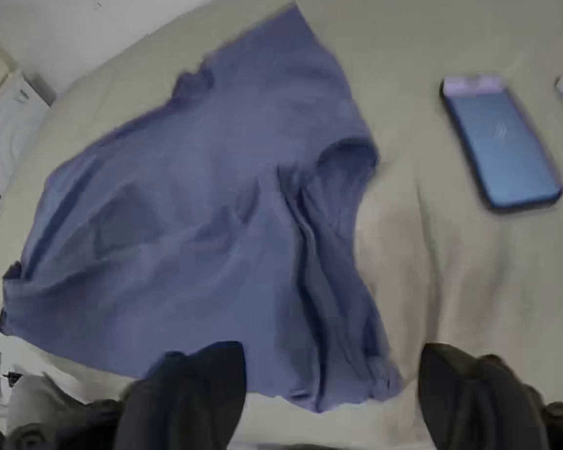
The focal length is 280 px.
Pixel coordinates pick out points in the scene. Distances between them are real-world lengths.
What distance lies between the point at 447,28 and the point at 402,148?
24.1cm

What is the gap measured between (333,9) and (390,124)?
324 mm

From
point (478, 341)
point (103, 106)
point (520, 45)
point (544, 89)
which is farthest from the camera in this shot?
point (103, 106)

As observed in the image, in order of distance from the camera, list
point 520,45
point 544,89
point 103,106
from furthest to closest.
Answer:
point 103,106 → point 520,45 → point 544,89

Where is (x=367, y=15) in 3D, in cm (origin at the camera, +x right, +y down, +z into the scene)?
(11.7, -33.0, 33.8)

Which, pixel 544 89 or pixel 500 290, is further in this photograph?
pixel 544 89

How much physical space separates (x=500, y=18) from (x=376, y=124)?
313mm

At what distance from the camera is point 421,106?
0.731 ft

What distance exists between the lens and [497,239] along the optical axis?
151 millimetres

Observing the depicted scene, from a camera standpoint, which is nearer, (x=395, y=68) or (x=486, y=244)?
(x=486, y=244)

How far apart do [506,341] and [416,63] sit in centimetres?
29.0

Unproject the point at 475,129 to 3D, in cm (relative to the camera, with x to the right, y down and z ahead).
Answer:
(16.3, -8.4, 18.8)

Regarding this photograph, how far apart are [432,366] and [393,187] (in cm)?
13.9

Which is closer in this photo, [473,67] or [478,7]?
[473,67]

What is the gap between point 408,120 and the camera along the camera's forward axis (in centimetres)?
22.1

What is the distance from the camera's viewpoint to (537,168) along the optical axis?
154 millimetres

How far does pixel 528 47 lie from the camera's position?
20.3 cm

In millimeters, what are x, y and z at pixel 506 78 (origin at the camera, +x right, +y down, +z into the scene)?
(231, -161, 200)

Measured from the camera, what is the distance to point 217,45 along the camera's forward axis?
45.7 cm

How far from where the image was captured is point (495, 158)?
0.563 feet

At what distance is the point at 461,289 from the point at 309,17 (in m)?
0.47

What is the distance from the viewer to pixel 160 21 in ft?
3.07

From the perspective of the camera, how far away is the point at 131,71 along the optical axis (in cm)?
62.1
